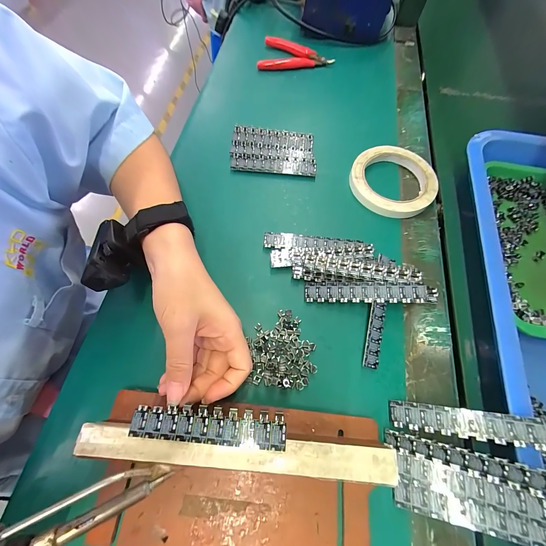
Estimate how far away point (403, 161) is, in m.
0.303
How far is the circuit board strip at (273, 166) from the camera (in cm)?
31.9
